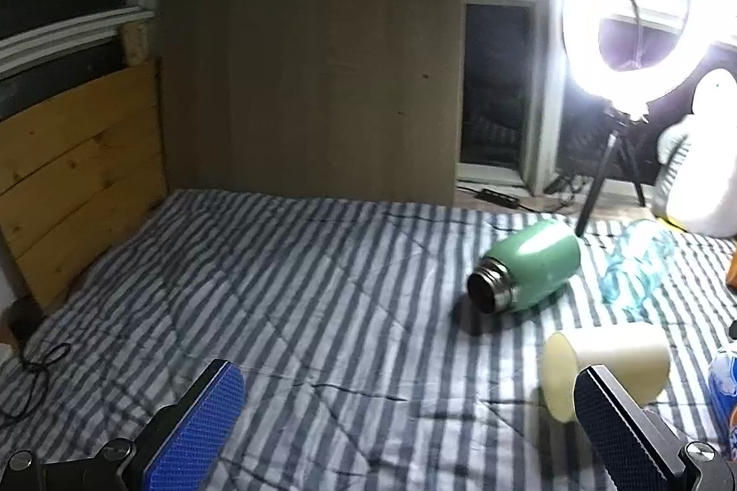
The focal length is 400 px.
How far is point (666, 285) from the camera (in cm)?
43.7
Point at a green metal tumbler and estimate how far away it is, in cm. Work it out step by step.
Position in the image: (526, 267)
Edges: (506, 238), (541, 299)
Apparent size = √((541 − 506)² + (299 − 238)²) = 70 px
Physical size ≈ 7.3 cm
Depth = focal length × physical size / apparent size = 400 × 7.3 / 70 = 41.7 cm
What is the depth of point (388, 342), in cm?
38.2
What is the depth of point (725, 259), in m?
0.473
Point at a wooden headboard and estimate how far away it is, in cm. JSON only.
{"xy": [72, 172], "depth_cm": 46.6}
